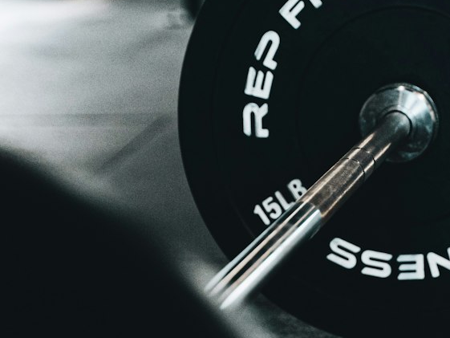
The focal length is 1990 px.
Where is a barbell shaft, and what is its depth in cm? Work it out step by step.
Position in the image: (310, 211)
Edges: (216, 300), (407, 117)
Apparent span = sqrt((407 - 216)^2 + (300 - 117)^2) = 265 px
Actual span: about 32.0 cm
Depth = focal length * actual span / apparent span = 1990 * 32.0 / 265 = 240.3 cm
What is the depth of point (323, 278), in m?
2.787
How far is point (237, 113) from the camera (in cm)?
275.6
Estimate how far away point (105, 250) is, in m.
1.528
